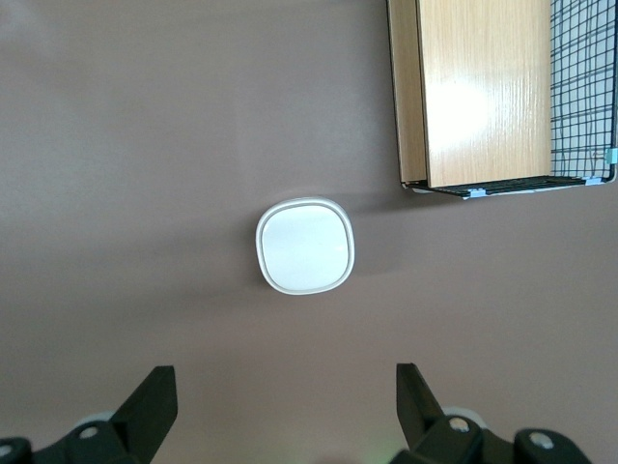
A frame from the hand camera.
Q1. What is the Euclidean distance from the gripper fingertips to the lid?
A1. Approximately 351 mm.

